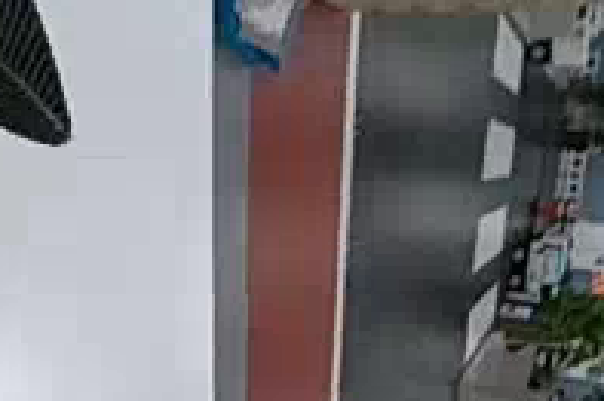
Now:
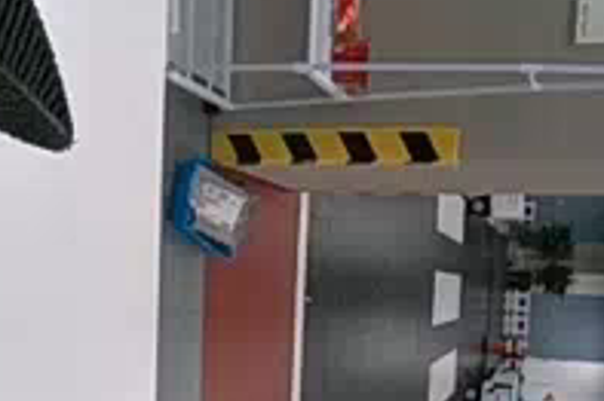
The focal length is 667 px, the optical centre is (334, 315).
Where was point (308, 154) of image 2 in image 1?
out of view
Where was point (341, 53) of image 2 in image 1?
out of view
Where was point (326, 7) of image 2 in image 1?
out of view
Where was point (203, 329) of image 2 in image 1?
[250, 154]
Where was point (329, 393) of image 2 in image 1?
[376, 237]
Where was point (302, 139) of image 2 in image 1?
out of view
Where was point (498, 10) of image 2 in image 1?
out of view
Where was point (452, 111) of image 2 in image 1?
out of view
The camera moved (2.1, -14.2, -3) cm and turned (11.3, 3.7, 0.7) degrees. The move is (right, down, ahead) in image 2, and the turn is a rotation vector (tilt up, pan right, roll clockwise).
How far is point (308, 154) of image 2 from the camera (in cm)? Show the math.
Same point in image 1: out of view, so can't triangulate
Depth by eye ≈ 207.2 cm
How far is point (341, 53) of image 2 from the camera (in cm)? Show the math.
Same point in image 1: out of view, so can't triangulate
Depth by eye ≈ 182.6 cm
